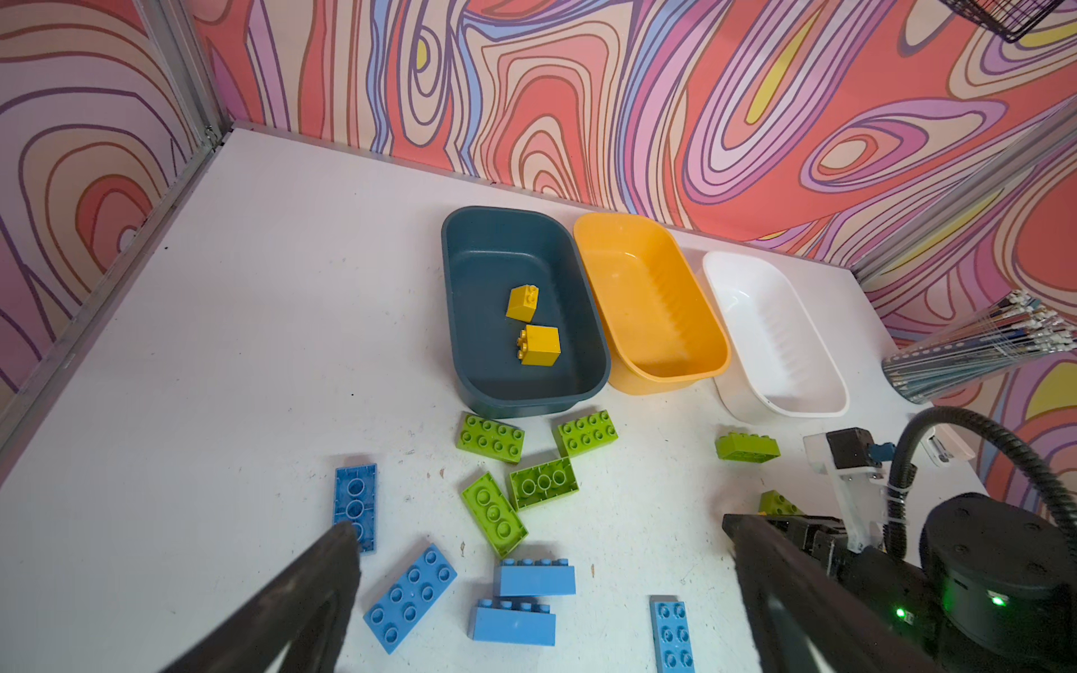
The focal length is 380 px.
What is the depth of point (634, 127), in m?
0.573
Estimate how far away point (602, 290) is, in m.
0.537
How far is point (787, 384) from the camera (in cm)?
55.0
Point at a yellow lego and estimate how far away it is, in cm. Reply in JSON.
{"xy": [540, 342], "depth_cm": 42.2}
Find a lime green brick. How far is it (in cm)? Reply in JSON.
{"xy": [499, 522], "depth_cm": 34.2}
